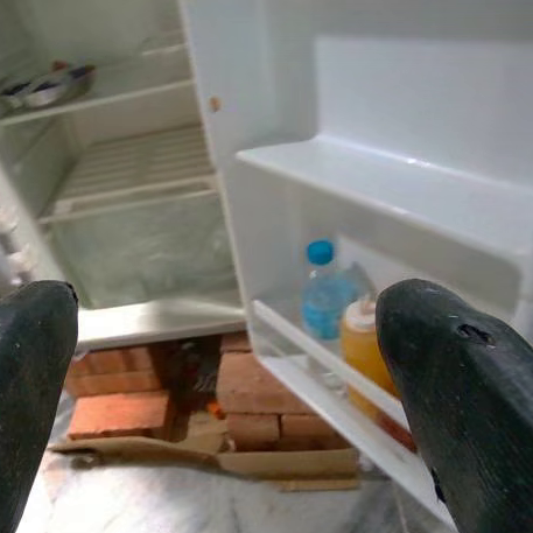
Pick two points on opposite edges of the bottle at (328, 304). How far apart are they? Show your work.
Actual size ~ 10.2 cm
Endpoints: (325, 340), (333, 255)
Size in pixels = sqrt((333 - 325)**2 + (340 - 255)**2) = 85 px
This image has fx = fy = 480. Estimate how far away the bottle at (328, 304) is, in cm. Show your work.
Distance = focal length * actual size / size in pixels = 480 * 10.2 / 85 = 57.6 cm
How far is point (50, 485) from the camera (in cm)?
93.9
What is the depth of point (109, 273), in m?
0.913
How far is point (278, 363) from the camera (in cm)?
67.8
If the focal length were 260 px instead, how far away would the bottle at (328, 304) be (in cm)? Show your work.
Distance = focal length * actual size / size in pixels = 260 * 10.2 / 85 = 31.2 cm
